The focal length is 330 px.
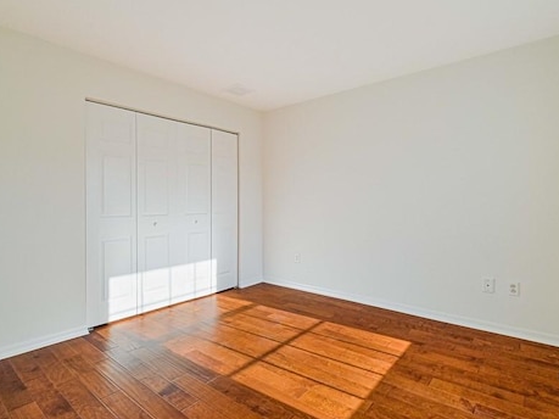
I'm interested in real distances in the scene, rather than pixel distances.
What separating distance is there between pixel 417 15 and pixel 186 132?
2.50 metres

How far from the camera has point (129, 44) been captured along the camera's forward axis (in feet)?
8.73

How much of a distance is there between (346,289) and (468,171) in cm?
178

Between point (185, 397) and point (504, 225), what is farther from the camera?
point (504, 225)

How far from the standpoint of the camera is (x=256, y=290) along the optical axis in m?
4.23

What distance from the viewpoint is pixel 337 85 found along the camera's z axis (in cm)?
363

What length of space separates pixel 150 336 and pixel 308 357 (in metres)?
1.36

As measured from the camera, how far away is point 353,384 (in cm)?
205

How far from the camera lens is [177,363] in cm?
230

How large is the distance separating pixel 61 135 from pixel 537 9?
3626 millimetres

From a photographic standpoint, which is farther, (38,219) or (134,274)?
(134,274)

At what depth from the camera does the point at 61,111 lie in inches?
106

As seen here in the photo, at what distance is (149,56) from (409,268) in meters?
3.18

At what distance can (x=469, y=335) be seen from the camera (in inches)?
110

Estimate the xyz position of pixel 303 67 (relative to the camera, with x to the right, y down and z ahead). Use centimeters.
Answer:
(23, -136, 314)

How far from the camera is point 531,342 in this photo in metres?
2.63

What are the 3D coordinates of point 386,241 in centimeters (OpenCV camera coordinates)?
(114, 34, 349)

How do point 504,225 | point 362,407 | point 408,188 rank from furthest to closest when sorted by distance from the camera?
point 408,188
point 504,225
point 362,407

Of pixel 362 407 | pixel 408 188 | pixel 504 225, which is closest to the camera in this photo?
pixel 362 407

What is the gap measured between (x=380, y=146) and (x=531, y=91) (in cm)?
131

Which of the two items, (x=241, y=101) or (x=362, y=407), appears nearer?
(x=362, y=407)

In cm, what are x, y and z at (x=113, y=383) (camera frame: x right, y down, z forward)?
(-105, 110, 206)

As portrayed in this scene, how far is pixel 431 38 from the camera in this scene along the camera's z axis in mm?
2592
